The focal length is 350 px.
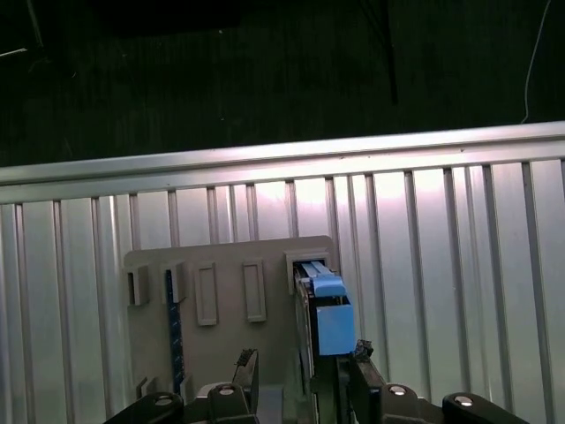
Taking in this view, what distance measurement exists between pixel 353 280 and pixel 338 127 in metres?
0.878

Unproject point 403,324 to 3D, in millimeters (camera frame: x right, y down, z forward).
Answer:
(120, 108, 345)

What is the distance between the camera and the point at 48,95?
3.808 ft

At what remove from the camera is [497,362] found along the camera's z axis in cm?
34.3

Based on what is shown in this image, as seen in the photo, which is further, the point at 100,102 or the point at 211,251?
the point at 100,102

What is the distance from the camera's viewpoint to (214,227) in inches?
13.74

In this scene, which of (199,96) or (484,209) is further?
(199,96)

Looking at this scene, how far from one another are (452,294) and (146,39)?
1224mm

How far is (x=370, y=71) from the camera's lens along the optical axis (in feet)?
3.781

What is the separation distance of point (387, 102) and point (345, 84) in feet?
0.500

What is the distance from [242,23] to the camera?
1.160 meters

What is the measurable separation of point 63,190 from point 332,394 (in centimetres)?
32.1

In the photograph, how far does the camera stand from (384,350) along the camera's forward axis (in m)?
0.346

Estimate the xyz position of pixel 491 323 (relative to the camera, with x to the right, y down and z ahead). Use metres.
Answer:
(0.207, 0.107, 0.344)

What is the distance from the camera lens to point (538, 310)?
0.343 m

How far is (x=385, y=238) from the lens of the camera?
34.7cm

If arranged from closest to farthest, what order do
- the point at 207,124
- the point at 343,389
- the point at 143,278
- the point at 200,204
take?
the point at 343,389 < the point at 143,278 < the point at 200,204 < the point at 207,124

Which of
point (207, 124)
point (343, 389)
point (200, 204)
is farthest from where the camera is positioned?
point (207, 124)

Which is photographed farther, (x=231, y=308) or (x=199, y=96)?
(x=199, y=96)

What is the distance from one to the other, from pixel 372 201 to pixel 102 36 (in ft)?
3.980

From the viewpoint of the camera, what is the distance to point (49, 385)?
1.134ft

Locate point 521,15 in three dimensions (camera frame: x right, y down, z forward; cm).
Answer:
(80.8, -67.8, 117.0)

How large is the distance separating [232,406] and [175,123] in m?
1.160
